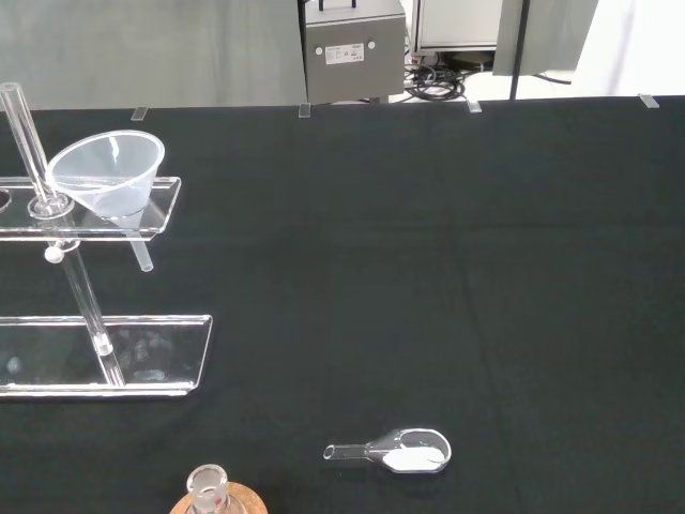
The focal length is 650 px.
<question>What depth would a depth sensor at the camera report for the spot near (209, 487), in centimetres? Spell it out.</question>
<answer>forty-five centimetres</answer>
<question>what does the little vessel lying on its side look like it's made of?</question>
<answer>it looks like it's made of clear glass.</answer>
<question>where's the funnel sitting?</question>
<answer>it's sitting in the upper shelf of the clear stand on the left.</answer>
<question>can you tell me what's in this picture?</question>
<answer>a dark surface with a clear stand holding a funnel on the left, some clear glassware near the bottom, and a grey box with cables in the background.</answer>
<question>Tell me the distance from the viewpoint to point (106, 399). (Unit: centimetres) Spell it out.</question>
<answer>sixty-one centimetres</answer>
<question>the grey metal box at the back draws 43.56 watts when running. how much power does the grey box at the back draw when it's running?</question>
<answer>43.56 watts</answer>
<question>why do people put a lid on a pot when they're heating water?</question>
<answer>the lid traps heat and steam, so the water boils faster.</answer>
